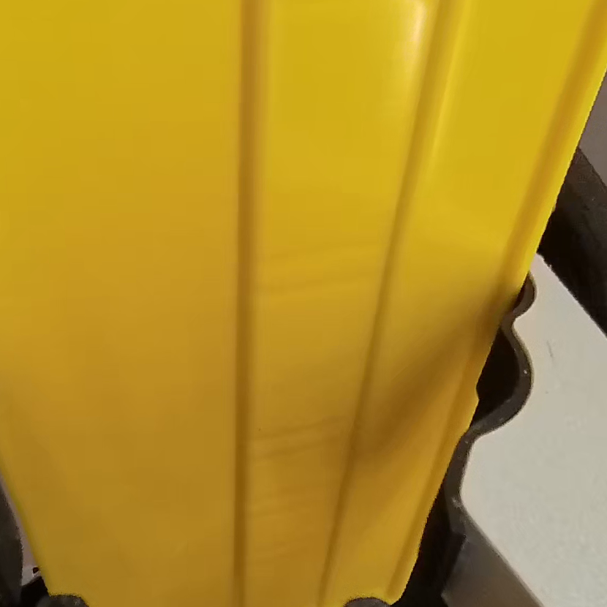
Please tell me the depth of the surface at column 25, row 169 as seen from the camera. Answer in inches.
2.9
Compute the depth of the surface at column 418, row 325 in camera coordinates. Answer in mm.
113
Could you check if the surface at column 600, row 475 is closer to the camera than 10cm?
Yes.
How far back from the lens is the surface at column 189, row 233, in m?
0.086
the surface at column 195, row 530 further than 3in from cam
Yes.
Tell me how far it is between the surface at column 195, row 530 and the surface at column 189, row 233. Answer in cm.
7.6
